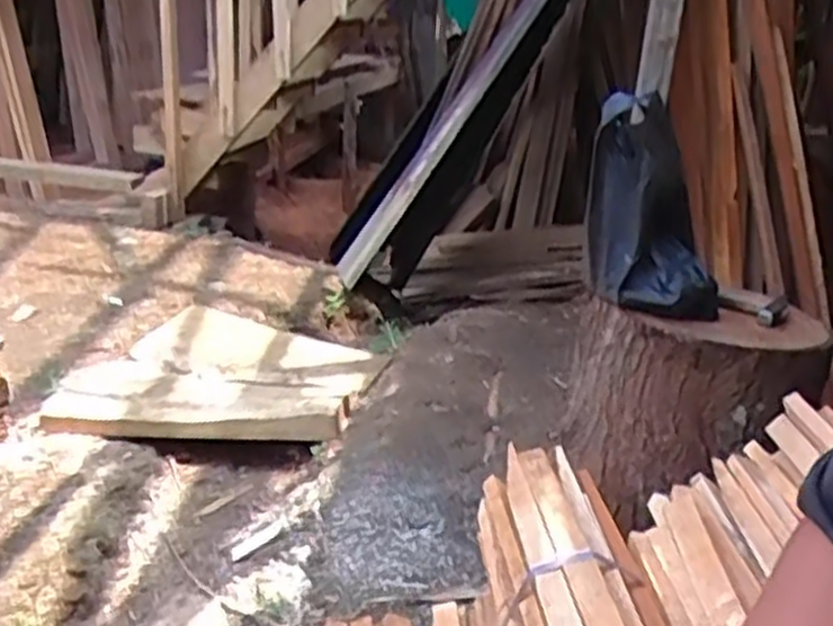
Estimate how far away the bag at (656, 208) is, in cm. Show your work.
Edge pixels: (654, 91), (654, 315)
True size ≈ 31.8 cm
Size in pixels = 315 - 91 = 224 px
Focal length ≈ 870 px
Depth = focal length * true size / size in pixels = 870 * 31.8 / 224 = 123.5 cm
